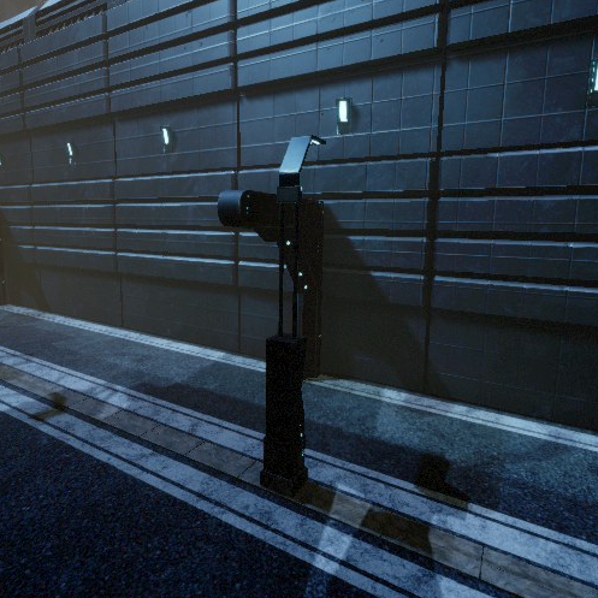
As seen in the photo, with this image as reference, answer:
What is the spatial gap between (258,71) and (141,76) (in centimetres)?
504

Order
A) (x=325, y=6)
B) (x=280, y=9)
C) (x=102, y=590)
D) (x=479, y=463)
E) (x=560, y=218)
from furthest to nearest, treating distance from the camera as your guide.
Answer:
(x=280, y=9)
(x=325, y=6)
(x=560, y=218)
(x=479, y=463)
(x=102, y=590)

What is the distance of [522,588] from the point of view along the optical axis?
4757 mm

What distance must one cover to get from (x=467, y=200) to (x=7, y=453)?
10603mm

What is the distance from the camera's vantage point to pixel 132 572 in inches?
196

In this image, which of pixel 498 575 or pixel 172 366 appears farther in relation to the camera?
pixel 172 366

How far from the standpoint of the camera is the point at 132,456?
7.31m

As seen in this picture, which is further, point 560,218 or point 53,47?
point 53,47

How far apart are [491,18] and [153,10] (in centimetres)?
1069

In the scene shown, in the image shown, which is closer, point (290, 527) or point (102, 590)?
point (102, 590)

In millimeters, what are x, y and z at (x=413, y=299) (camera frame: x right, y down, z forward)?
(2858, -30, 9576)

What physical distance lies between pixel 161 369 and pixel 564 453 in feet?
32.9

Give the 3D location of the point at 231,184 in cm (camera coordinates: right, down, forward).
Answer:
(-209, -360, 1184)

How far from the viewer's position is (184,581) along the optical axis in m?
4.85

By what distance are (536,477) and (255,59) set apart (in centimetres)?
1201

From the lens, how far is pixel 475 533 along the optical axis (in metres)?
5.63

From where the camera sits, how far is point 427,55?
8.65 meters

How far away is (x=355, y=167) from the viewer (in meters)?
9.77

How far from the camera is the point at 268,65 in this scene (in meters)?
10.5

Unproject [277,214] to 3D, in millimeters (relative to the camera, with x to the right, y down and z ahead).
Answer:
(-478, -1906, 8509)

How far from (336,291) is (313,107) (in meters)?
5.12

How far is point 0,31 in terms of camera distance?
707 inches

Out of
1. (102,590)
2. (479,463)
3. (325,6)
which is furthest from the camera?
(325,6)
